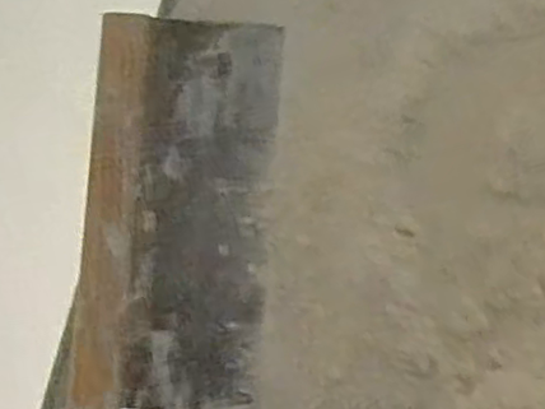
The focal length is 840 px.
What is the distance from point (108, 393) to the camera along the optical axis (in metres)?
0.49

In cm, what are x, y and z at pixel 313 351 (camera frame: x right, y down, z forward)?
(2.4, 8.5, 48.9)

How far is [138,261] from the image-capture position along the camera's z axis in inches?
19.69

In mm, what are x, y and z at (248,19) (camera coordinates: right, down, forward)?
(-15, -115, 525)

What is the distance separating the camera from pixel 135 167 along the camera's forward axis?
1.666 ft

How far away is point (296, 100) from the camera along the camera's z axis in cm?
50.6

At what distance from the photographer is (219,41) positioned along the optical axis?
522 millimetres

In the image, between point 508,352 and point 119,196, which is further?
point 119,196

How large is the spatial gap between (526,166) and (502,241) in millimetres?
44

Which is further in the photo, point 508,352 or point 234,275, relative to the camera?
point 234,275

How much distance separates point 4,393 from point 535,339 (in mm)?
558

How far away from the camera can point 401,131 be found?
19.02 inches

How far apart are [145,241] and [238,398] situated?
0.353 ft

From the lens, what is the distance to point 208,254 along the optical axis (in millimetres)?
506

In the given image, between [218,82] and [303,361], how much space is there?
0.18 metres

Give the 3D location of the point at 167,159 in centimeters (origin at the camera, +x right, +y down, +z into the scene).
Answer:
(-6.4, -2.7, 51.1)

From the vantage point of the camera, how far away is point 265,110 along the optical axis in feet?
1.70

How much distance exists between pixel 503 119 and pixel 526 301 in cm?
10.1

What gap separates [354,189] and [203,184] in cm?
9.4

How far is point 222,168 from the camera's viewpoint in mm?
513

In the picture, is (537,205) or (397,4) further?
(397,4)
